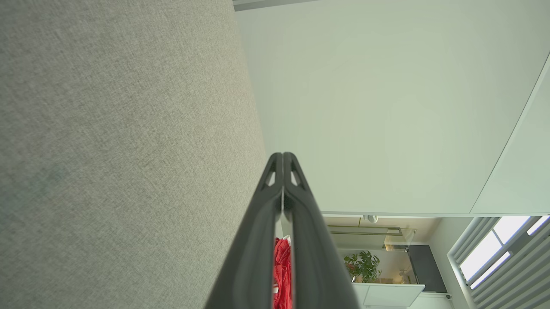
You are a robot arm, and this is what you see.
**In this picture, how far from the camera is the surface at x=220, y=65? [mm]**
Around 262 mm.

**The surface at x=264, y=43 — depth? [mm]**
Around 669 mm.

**Is the surface at x=466, y=274 in excess of 2000 mm from the lens?**
Yes.

**Taking 90 mm as the threshold, is the surface at x=148, y=234 beyond it from the camera?**
Yes.

**I want to know how far the surface at x=428, y=188 is from the camera. [mm]**
Around 915 mm.

**Using depth, how far is the surface at x=264, y=43 from the surface at x=282, y=285? [mm]**
Around 665 mm.

